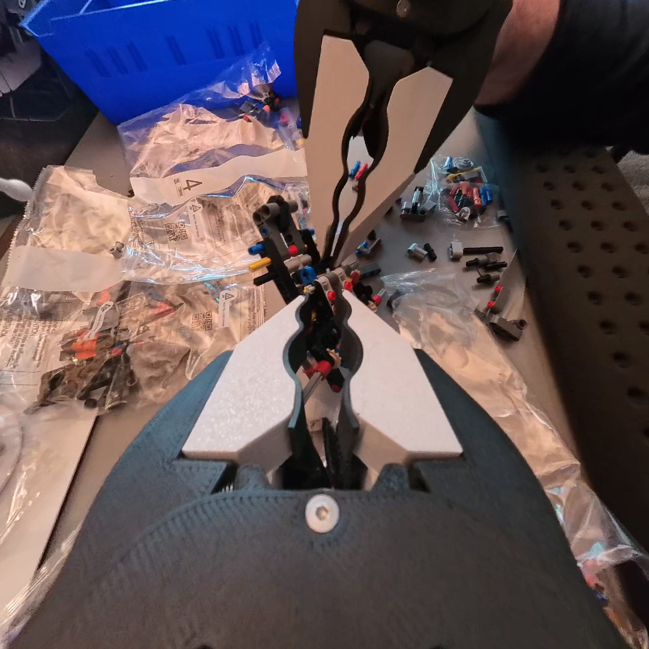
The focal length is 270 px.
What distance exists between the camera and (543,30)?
0.184m

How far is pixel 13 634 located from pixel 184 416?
209 millimetres

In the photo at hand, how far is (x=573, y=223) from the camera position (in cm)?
21.1

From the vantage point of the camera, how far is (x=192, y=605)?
0.039m

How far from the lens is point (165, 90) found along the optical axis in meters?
0.342

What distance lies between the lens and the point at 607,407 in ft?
0.520

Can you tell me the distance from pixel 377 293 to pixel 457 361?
79 mm

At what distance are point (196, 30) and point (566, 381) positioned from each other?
47.2 centimetres

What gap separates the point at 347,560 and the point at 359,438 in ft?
0.092

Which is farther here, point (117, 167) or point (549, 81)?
point (117, 167)

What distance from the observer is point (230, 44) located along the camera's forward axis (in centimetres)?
30.5

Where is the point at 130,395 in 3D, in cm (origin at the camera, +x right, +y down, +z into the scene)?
(-14.5, 5.3, 20.3)

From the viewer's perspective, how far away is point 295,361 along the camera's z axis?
10.4 cm

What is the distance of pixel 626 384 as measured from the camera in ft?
0.527

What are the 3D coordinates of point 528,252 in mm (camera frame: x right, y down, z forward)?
(161, -57, 215)

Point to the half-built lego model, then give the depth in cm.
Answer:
[281,245], 15.8 cm

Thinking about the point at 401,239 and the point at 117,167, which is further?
the point at 117,167

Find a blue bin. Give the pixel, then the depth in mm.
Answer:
(158, 52), 306 mm

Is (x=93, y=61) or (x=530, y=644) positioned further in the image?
(x=93, y=61)
